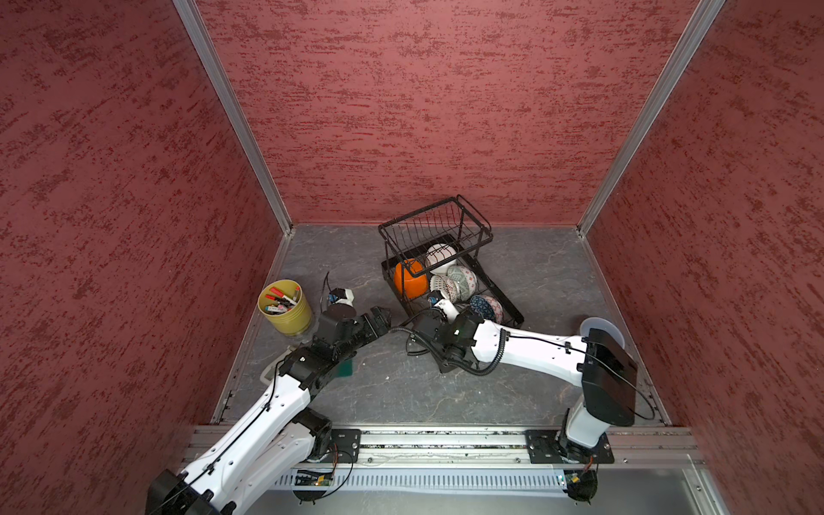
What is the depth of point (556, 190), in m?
1.145
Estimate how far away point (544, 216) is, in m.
1.246
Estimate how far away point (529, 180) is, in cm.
110.8
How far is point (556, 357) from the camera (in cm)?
47.5
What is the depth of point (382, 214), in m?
1.241
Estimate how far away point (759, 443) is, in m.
0.621
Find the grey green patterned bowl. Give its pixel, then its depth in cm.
(466, 280), 93.5 cm
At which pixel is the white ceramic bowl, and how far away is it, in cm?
(441, 256), 81.3 cm
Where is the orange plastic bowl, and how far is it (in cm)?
(410, 280), 95.1 cm
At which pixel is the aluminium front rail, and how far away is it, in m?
(461, 447), 0.762 m
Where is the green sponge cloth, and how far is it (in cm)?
(346, 368), 87.9 cm
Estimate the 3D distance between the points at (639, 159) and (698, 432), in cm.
76.1
